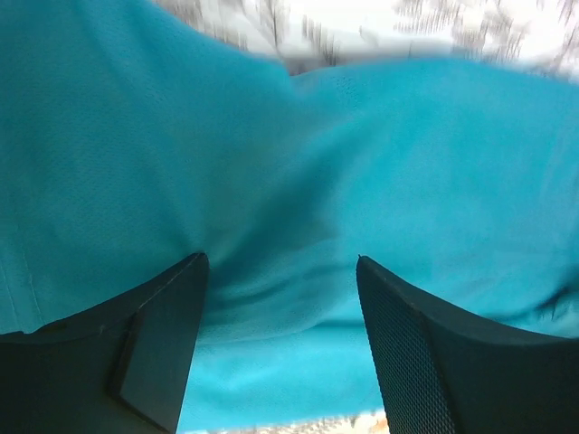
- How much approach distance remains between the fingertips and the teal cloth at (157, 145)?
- 0.5 inches
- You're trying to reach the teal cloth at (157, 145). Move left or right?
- Left
